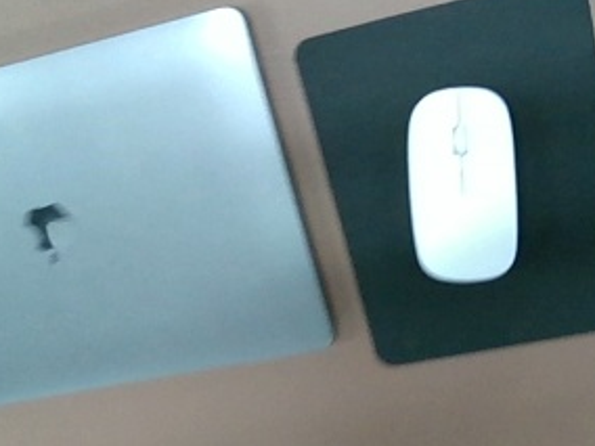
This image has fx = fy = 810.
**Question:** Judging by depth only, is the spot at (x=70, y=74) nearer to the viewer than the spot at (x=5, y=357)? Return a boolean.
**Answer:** True

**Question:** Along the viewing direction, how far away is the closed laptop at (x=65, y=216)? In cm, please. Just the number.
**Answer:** 50.9

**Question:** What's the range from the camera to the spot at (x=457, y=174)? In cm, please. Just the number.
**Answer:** 44.2

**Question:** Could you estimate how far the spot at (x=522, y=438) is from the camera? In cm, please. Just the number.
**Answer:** 50.5

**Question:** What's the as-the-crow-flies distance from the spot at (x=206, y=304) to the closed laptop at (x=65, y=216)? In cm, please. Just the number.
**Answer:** 10.1

